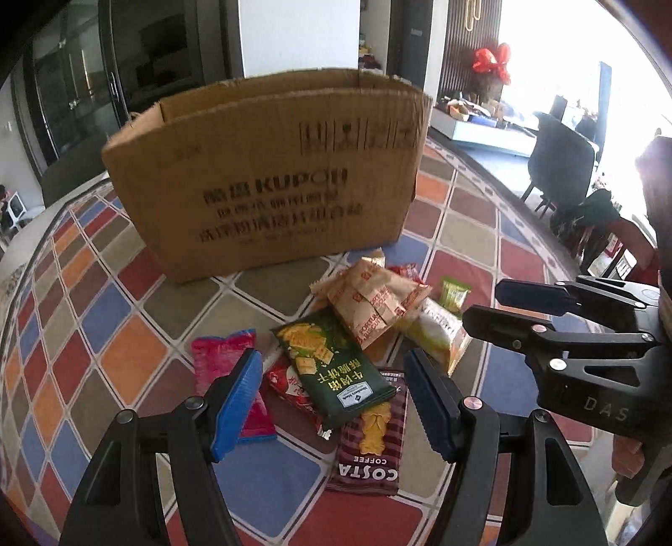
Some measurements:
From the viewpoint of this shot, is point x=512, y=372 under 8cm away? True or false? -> False
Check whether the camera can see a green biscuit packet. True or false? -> True
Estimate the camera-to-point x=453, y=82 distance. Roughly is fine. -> Approx. 178cm
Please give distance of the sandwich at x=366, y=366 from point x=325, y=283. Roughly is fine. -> I can't see the sandwich here.
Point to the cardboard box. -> x=269, y=189
